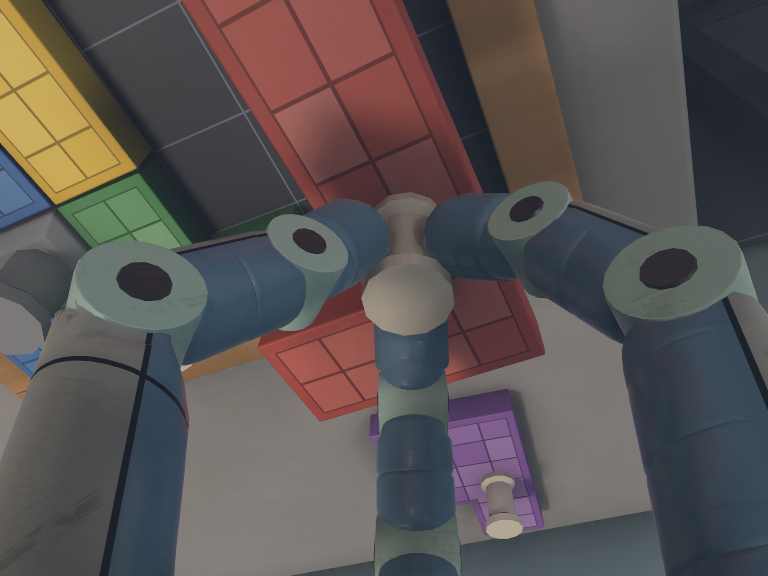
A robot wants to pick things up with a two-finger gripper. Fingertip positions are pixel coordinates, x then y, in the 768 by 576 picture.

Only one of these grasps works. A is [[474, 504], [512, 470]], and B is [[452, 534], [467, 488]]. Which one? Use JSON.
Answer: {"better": "A", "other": "finger_hits_object"}

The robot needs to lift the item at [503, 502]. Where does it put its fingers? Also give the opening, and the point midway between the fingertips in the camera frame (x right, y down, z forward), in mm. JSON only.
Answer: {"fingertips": [[465, 486], [536, 495]], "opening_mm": 41, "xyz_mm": [67, 117, 331]}

